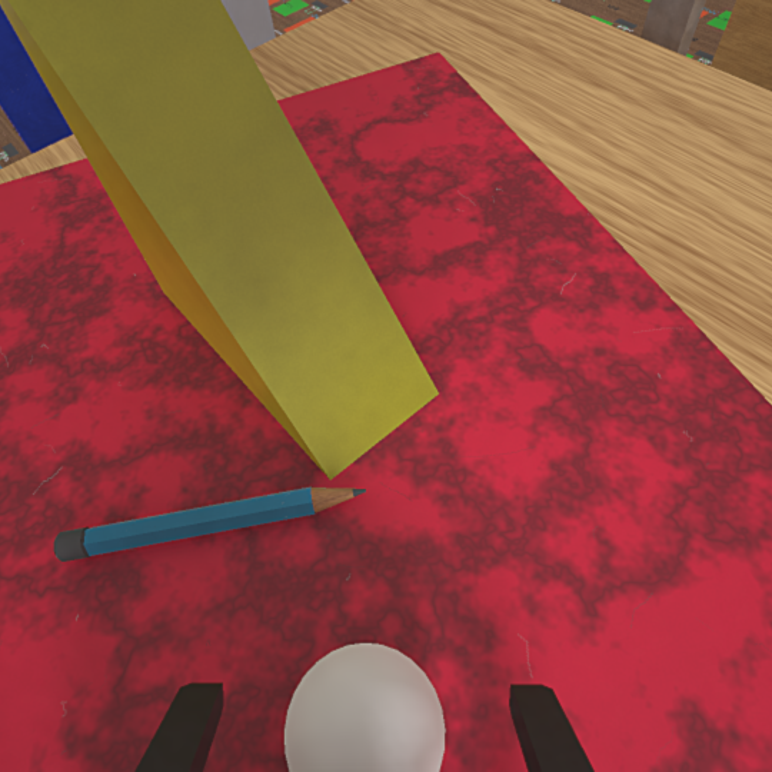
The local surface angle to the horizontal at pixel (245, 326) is 49 degrees.
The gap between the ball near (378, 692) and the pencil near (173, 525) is 4.7 cm.
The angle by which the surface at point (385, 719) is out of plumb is 69 degrees.
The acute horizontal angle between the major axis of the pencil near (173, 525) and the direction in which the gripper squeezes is 9 degrees.
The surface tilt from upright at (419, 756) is 41 degrees.
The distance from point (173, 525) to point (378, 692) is 9.1 cm.
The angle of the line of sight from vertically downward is 33 degrees.
